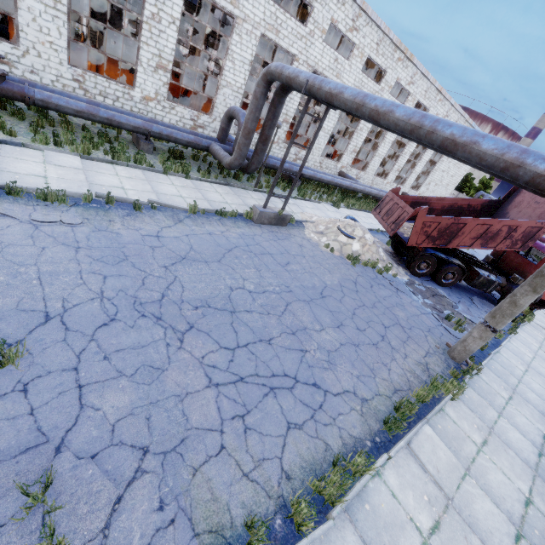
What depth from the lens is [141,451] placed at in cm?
358

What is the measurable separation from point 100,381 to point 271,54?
4128 centimetres

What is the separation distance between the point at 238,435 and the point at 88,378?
241cm

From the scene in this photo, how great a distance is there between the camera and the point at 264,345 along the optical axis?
19.5ft

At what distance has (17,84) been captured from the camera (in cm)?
930

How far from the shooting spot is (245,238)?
973 cm

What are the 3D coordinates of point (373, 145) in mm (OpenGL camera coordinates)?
(15472, 19520, -41781)

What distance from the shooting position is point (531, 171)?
4.94 meters

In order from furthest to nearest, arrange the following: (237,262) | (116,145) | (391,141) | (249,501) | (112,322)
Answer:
(391,141)
(116,145)
(237,262)
(112,322)
(249,501)

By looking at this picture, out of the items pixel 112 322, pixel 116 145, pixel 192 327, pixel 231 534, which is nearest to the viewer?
pixel 231 534

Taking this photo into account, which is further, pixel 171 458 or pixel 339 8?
pixel 339 8

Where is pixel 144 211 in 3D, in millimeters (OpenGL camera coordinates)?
(-3972, 1887, -8445)

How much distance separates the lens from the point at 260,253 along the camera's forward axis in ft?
30.3

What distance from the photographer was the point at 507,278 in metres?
14.4

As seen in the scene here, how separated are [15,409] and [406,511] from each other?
19.0 ft

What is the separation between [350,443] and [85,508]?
13.0ft

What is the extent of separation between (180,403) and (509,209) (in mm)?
17609

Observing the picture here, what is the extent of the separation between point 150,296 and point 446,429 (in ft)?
23.4

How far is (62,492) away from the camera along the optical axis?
118 inches

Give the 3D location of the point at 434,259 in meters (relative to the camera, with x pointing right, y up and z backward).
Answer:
(7.77, 0.63, -13.05)

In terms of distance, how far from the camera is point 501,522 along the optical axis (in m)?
4.81

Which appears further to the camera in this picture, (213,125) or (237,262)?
(213,125)

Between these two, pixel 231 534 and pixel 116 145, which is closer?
pixel 231 534
